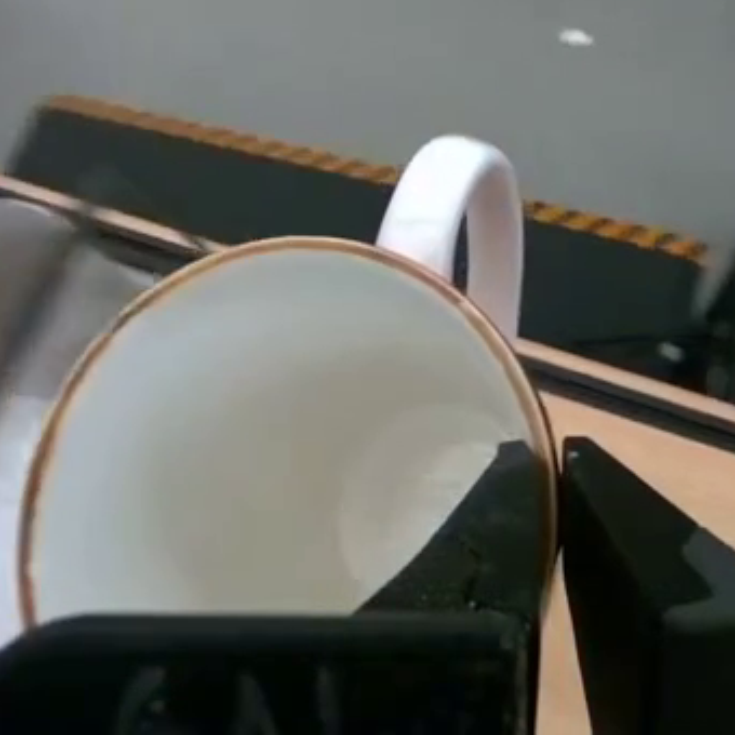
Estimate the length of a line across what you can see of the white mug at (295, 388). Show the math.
True size: about 7.8 cm
Opposite edges: (48, 421), (515, 359)
Apparent size = sqrt((515 - 48)^2 + (421 - 359)^2) = 471 px
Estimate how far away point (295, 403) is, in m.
0.133
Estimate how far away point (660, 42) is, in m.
1.447
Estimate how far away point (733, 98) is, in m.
1.391
